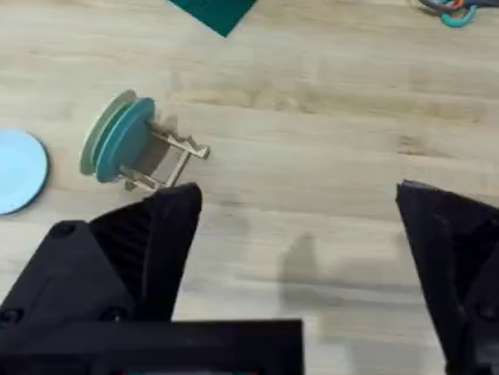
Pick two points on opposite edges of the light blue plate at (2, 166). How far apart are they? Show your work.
Physical size ≈ 11.5 cm
Edge pixels: (1, 129), (1, 213)
Size in pixels = 213 − 129 = 84 px
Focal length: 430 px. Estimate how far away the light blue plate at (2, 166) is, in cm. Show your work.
Depth = focal length × physical size ÷ size in pixels = 430 × 11.5 ÷ 84 = 58.9 cm
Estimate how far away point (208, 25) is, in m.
0.625
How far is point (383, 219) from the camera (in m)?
0.557
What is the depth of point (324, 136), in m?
0.585
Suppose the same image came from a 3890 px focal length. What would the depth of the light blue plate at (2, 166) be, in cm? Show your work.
Depth = focal length × physical size ÷ size in pixels = 3890 × 11.5 ÷ 84 = 532.6 cm
